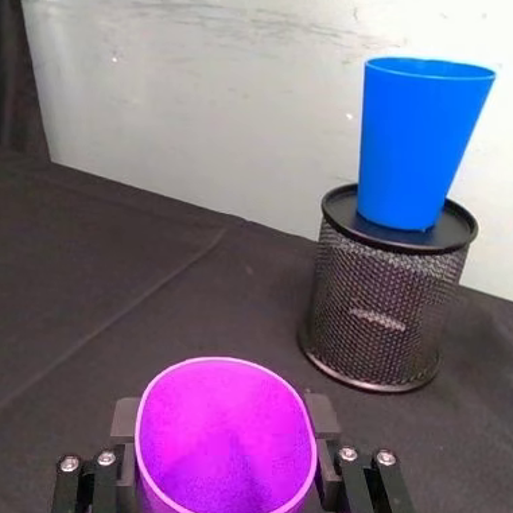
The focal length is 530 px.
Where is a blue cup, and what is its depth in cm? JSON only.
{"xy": [420, 104], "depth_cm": 24.9}
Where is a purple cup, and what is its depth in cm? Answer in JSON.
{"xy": [226, 449], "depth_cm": 17.0}
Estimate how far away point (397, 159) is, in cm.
26.8
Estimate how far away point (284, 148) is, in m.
0.783
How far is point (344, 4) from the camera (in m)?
0.660
